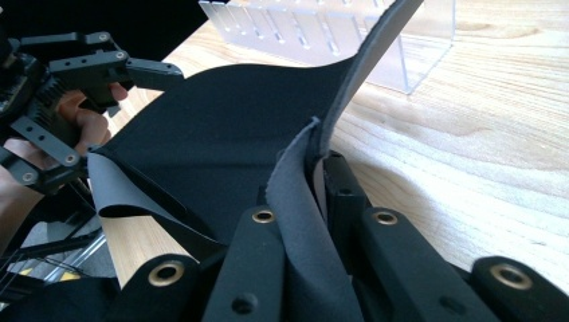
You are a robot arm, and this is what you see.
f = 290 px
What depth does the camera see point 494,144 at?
approximately 18.2 cm
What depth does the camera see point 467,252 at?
approximately 15.6 cm
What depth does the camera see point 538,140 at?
approximately 17.2 cm
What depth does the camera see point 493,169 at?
approximately 17.3 cm
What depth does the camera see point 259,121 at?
approximately 20.8 cm
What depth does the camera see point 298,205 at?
approximately 7.2 cm
